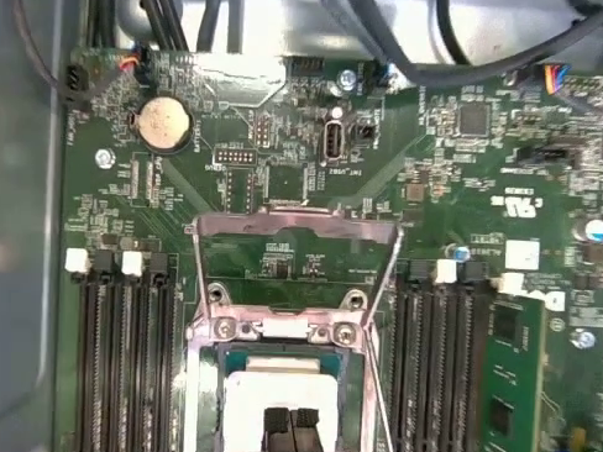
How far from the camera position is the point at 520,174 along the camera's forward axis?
8.02 inches

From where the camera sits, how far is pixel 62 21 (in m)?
0.18

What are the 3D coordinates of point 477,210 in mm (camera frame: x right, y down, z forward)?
(70, -6, 202)

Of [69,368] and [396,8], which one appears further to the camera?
[396,8]

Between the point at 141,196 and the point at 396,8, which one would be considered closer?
the point at 141,196

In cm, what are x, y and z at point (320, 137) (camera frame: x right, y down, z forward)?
(0.7, -3.5, 19.7)

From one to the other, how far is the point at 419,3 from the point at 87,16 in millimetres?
142

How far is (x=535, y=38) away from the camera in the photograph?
0.717ft

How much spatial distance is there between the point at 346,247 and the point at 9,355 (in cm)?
12.8

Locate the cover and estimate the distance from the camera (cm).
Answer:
(293, 230), 19.6 cm

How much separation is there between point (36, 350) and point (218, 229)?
0.269 feet

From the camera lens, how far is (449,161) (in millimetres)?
201

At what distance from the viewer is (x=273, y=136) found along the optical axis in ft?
0.64

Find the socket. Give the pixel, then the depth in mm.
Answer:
(203, 406), 190 mm

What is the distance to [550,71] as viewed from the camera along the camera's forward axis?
7.31 inches

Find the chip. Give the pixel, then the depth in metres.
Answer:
(281, 385), 0.186 metres

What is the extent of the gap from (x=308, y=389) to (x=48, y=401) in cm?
10.3

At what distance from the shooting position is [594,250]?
20.3cm

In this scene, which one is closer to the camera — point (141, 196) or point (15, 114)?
point (15, 114)

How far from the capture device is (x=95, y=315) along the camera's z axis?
7.31 inches
